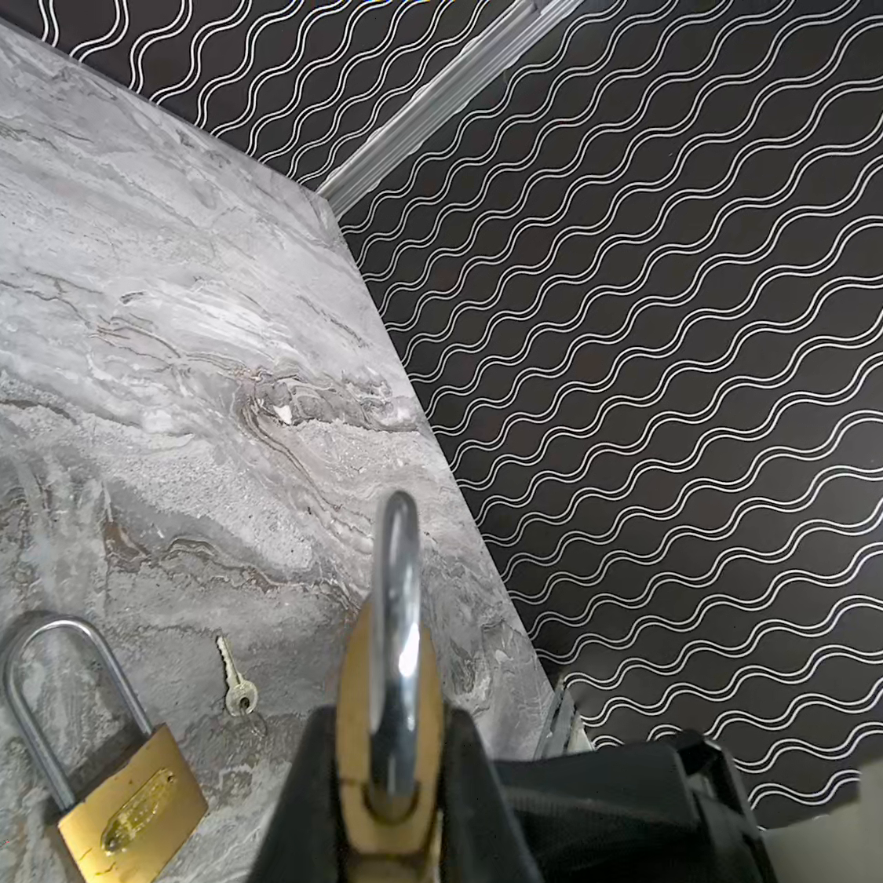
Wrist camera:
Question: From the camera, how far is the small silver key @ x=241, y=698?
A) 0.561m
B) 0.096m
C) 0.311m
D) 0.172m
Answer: C) 0.311m

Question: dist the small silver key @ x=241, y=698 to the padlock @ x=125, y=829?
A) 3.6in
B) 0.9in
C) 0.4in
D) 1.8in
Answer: A) 3.6in

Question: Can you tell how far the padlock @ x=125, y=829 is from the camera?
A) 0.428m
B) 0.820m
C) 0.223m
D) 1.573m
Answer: C) 0.223m

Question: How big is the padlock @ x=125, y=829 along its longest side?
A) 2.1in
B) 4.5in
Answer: B) 4.5in

